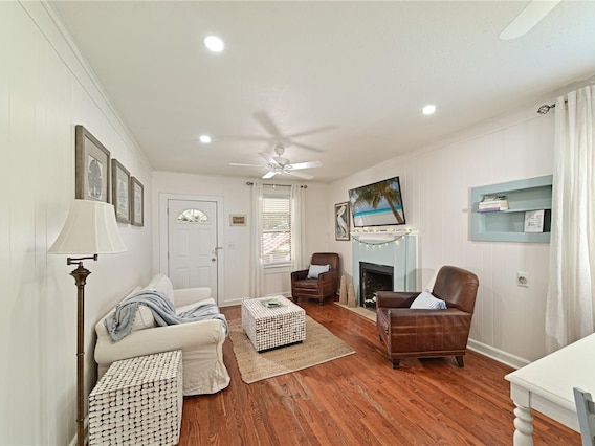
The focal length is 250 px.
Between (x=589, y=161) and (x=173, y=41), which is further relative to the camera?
(x=589, y=161)

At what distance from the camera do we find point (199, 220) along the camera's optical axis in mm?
4736

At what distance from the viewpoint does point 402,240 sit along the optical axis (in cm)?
363

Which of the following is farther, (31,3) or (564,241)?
(564,241)

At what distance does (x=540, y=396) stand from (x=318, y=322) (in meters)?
2.87

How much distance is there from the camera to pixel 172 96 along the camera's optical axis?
2.10 m

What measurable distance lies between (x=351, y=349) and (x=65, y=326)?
250 centimetres

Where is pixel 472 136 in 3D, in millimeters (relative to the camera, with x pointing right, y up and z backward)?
(1961, 962, -2692)

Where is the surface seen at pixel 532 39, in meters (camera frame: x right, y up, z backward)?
(1.38, 1.08, -1.40)

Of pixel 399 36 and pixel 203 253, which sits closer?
pixel 399 36

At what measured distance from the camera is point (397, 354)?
2374 millimetres

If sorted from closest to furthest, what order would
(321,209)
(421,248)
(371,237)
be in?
1. (421,248)
2. (371,237)
3. (321,209)

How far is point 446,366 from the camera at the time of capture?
7.85ft

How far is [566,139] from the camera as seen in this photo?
193 centimetres

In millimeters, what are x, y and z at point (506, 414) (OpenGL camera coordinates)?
(1516, -1381, -1738)

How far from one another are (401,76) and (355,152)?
175 cm

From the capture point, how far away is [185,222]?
4648 millimetres

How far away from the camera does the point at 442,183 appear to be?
306cm

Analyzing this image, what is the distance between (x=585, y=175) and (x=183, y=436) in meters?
3.45

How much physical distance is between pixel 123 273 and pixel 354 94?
2.74 metres

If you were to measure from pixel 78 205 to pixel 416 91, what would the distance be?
2344 millimetres

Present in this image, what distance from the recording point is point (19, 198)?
1.10 metres

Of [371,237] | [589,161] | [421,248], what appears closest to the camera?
[589,161]
